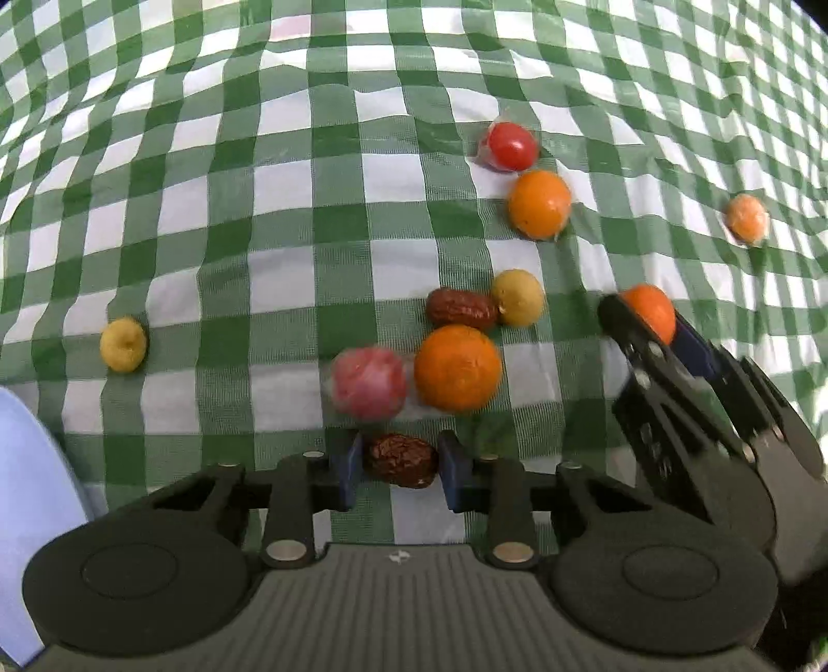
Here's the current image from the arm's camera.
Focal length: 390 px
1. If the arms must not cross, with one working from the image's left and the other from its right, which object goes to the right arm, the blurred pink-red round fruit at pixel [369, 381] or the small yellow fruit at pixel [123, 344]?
the blurred pink-red round fruit
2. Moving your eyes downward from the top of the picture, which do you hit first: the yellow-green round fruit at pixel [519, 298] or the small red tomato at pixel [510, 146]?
the small red tomato
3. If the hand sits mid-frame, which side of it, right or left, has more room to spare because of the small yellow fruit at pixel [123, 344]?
right
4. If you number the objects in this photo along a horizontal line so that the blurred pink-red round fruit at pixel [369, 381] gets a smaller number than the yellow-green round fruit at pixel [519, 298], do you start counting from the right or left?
left
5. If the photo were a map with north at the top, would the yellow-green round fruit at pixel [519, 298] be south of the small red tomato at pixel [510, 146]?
yes
